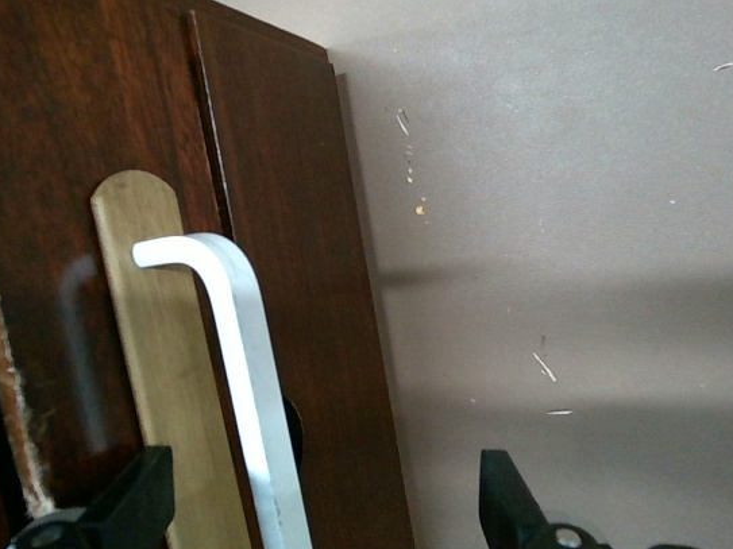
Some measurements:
Prompt: I need to know which is nearer the camera, the point at <579, 181> or the point at <178, 259>.
Response: The point at <178, 259> is in front.

Prompt: which is nearer, the point at <620, 363> or the point at <224, 61>
Response: Pretty sure it's the point at <224, 61>.

Prompt: Please determine whether the point at <381, 26> is closer to the camera than the point at <586, 8>. True or false?
Response: false

Prompt: Kindly provide the distance between the point at <178, 259> and the point at <682, 170>.
Response: The distance is about 20.3 cm.

Prompt: what is distance of the point at <682, 170> to the camera
Response: 21.9 cm.

Prompt: Calculate the distance from the point at <586, 8> to the point at <224, 61>.
Response: They're about 15.5 cm apart.

